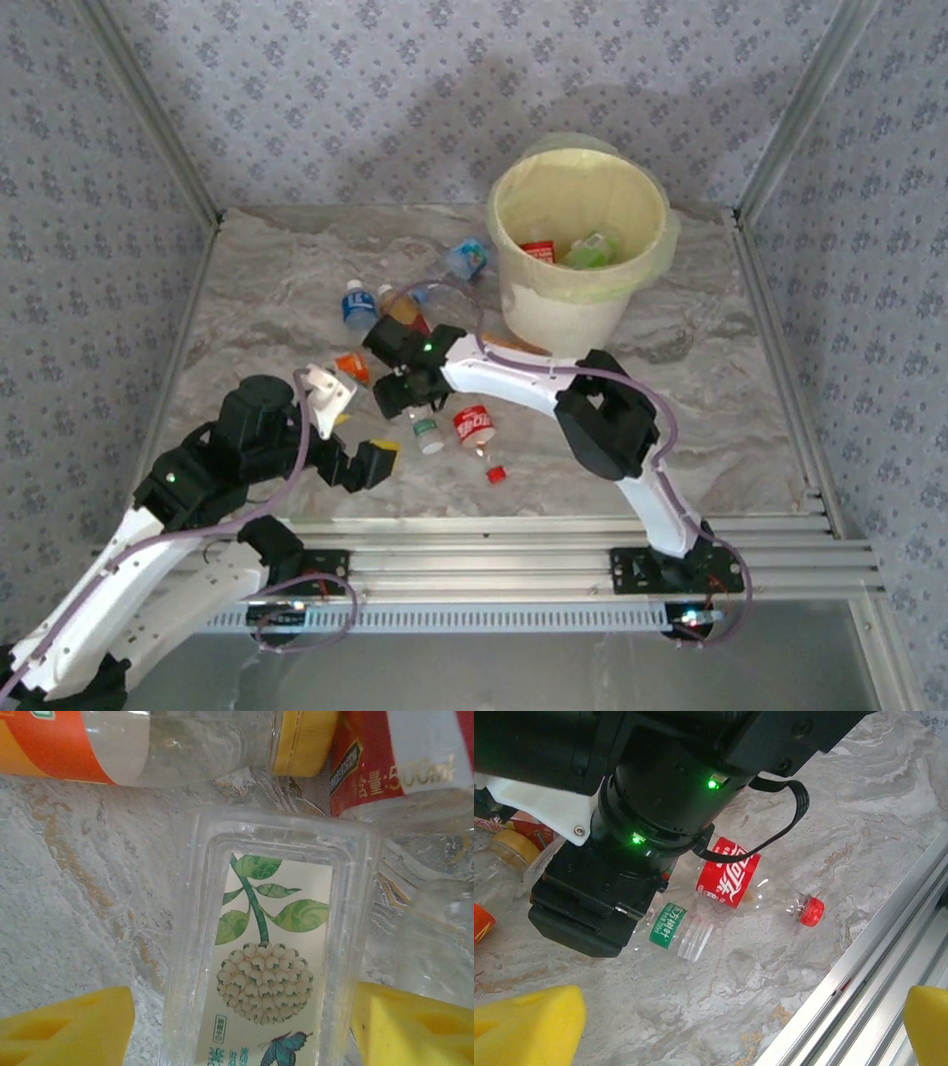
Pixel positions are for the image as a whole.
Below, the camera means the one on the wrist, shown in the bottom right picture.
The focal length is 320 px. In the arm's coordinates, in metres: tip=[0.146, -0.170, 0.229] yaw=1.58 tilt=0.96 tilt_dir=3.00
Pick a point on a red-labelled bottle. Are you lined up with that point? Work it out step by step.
Red-labelled bottle: at (729, 873)
Spot straight below the gripper: (690, 1038)
Gap right in the image ≈ 0.021 m
Gap up in the image ≈ 0.138 m
Image right, in the arm's axes = (cos(yaw), sin(yaw)) = (cos(1.58), sin(1.58)) = (-0.009, 1.000)
Image up, in the arm's axes = (-sin(yaw), cos(yaw)) = (-1.000, -0.009)
Move = gap right × image right + gap up × image up = 0.021 × (-0.009, 1.000) + 0.138 × (-1.000, -0.009) = (-0.138, 0.020) m
Target = tip + move = (0.146, -0.170) + (-0.138, 0.020) = (0.008, -0.150) m
Length of the move = √((-0.138)² + 0.020²) = 0.139 m
Lined up (within 0.02 m)? 0.139 ≥ 0.02, so no
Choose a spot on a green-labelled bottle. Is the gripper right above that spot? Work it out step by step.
Green-labelled bottle: at (674, 926)
Spot straight below the gripper: (690, 1038)
Gap right in the image ≈ -0.024 m
Gap up in the image ≈ 0.085 m
Image right, in the arm's axes = (cos(yaw), sin(yaw)) = (cos(1.58), sin(1.58)) = (-0.009, 1.000)
Image up, in the arm's axes = (-sin(yaw), cos(yaw)) = (-1.000, -0.009)
Move = gap right × image right + gap up × image up = -0.024 × (-0.009, 1.000) + 0.085 × (-1.000, -0.009) = (-0.085, -0.025) m
Target = tip + move = (0.146, -0.170) + (-0.085, -0.025) = (0.061, -0.195) m
Length of the move = √((-0.085)² + (-0.025)²) = 0.089 m
Lined up (within 0.02 m)? 0.089 ≥ 0.02, so no
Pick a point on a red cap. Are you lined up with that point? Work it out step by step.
Red cap: at (810, 910)
Spot straight below the gripper: (690, 1038)
Gap right in the image ≈ 0.109 m
Gap up in the image ≈ 0.117 m
Image right, in the arm's axes = (cos(yaw), sin(yaw)) = (cos(1.58), sin(1.58)) = (-0.009, 1.000)
Image up, in the arm's axes = (-sin(yaw), cos(yaw)) = (-1.000, -0.009)
Move = gap right × image right + gap up × image up = 0.109 × (-0.009, 1.000) + 0.117 × (-1.000, -0.009) = (-0.118, 0.108) m
Target = tip + move = (0.146, -0.170) + (-0.118, 0.108) = (0.028, -0.062) m
Length of the move = √((-0.118)² + 0.108²) = 0.160 m
Lined up (within 0.02 m)? 0.160 ≥ 0.02, so no
